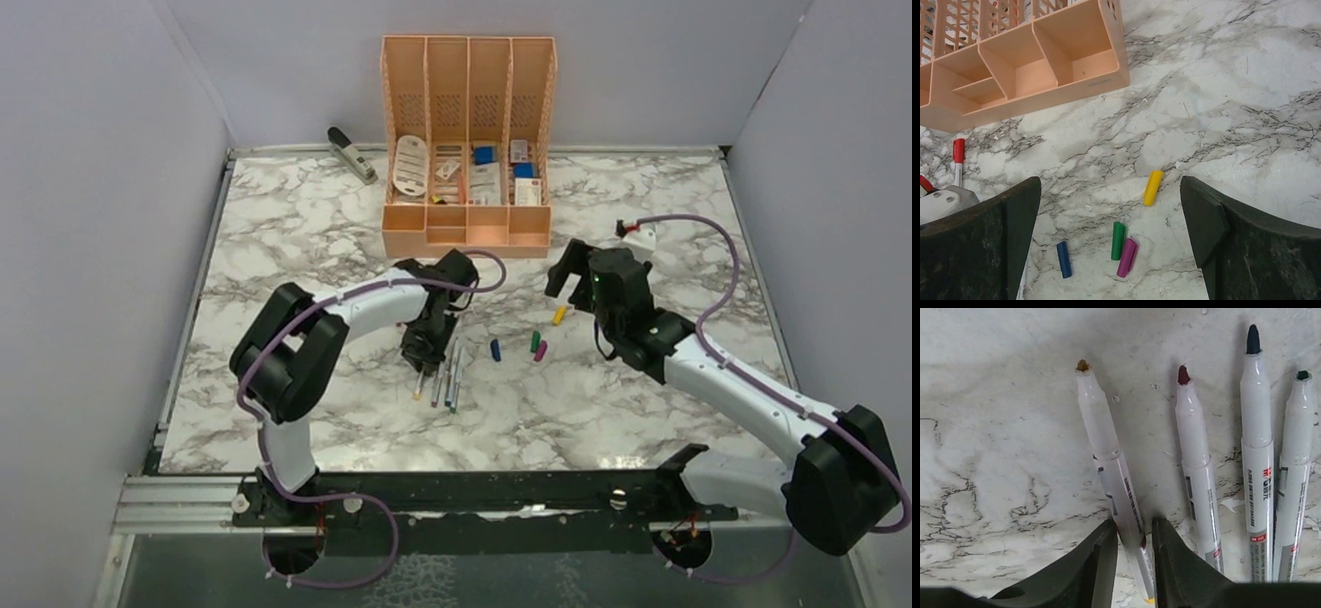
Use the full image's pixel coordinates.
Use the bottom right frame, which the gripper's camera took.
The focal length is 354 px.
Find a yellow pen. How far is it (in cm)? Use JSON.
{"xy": [1098, 423], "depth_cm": 10.3}
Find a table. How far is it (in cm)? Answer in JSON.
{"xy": [969, 442], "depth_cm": 11.7}
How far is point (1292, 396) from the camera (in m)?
0.100
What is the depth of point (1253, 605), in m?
0.033
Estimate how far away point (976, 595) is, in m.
0.193
